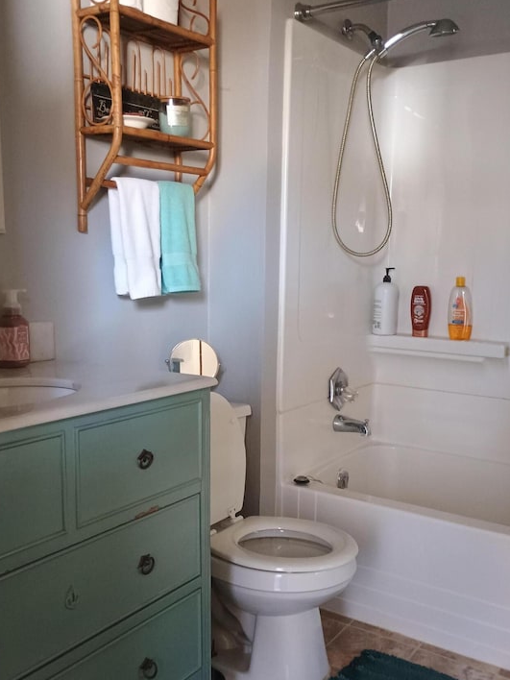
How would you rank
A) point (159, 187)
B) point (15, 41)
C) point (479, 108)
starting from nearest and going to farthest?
point (15, 41) → point (159, 187) → point (479, 108)

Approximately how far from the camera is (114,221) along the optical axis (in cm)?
206

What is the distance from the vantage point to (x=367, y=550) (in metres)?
2.44

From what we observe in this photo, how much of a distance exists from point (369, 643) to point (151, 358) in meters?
1.18

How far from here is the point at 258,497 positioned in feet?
7.96

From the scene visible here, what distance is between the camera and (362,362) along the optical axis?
10.1 feet

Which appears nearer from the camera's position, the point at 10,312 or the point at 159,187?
the point at 10,312

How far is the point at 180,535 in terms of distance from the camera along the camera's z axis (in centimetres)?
163

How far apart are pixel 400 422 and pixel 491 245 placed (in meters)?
0.84

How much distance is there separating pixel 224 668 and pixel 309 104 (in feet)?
6.20

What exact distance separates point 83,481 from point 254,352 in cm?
112

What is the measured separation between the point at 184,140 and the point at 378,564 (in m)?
1.53

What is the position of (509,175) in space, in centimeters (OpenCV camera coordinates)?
(101, -65, 287)

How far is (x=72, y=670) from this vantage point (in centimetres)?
137

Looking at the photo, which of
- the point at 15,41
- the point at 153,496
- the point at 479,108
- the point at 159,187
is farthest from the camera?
the point at 479,108

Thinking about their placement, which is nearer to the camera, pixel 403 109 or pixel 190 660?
pixel 190 660

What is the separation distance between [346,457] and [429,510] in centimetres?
56

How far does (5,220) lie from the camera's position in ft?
5.98

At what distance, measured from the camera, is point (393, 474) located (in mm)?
3107

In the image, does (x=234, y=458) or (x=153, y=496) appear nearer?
(x=153, y=496)

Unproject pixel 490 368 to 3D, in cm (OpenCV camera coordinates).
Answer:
(96, 12, 293)

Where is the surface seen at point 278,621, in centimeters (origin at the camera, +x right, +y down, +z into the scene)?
(7, 82, 204)

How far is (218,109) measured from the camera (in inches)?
96.0
